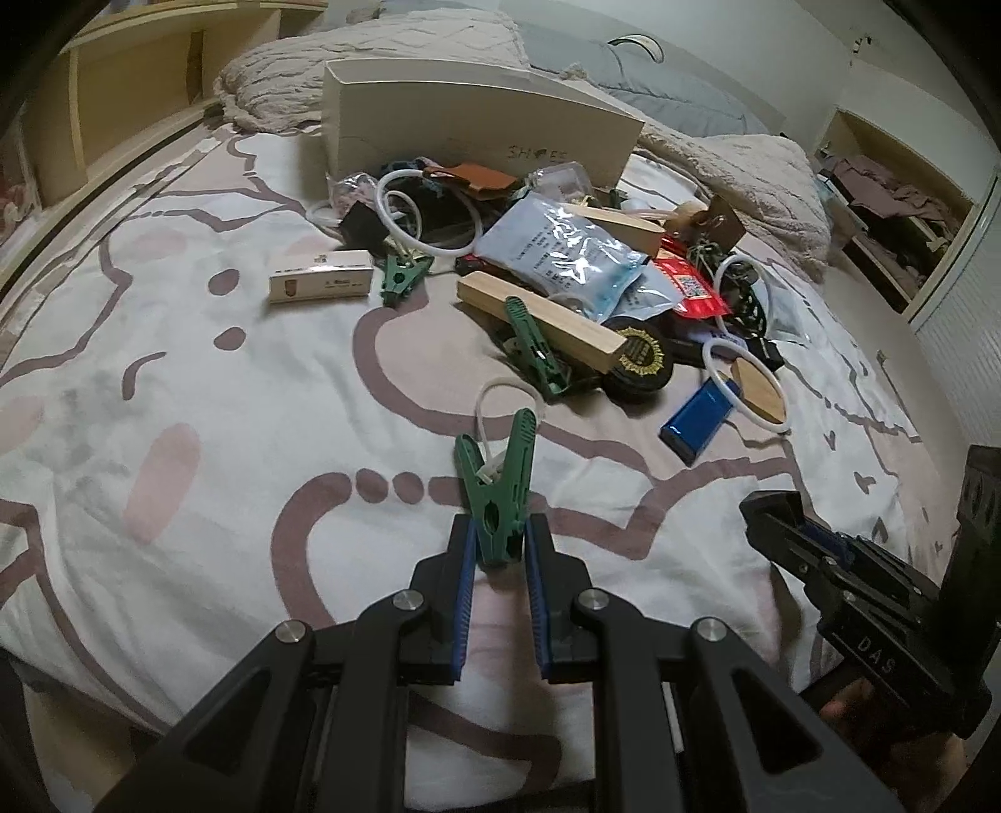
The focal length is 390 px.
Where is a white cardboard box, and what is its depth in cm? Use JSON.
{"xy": [508, 119], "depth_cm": 25.0}
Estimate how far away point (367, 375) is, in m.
0.161
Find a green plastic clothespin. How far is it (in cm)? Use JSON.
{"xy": [498, 503], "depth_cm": 12.1}
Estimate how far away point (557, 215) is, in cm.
22.5
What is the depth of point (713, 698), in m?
0.047
